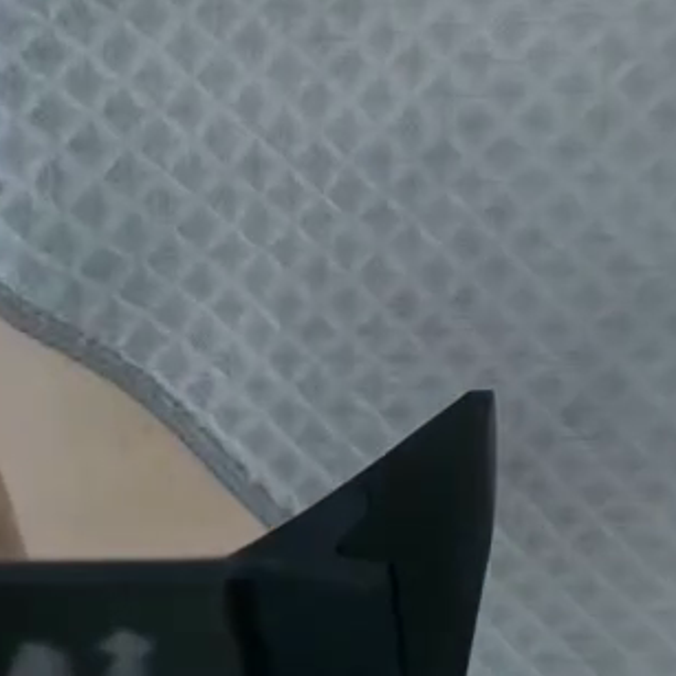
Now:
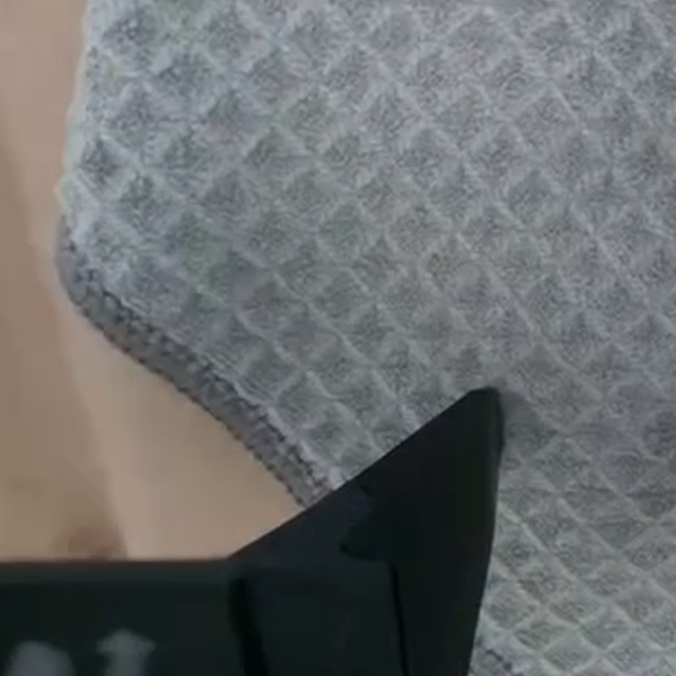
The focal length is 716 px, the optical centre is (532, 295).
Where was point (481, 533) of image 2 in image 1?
on the gripper
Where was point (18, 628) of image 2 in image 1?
on the gripper
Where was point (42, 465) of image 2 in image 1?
out of view
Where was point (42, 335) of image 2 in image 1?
out of view
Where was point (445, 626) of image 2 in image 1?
on the gripper
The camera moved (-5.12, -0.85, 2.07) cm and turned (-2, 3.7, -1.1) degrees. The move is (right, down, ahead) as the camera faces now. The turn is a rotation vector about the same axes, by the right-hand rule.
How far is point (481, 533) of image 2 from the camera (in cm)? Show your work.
In image 1: it moves with the camera, so can't triangulate
Depth: about 9.0 cm
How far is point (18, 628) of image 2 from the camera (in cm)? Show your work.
In image 1: it moves with the camera, so can't triangulate
Depth: about 3.6 cm
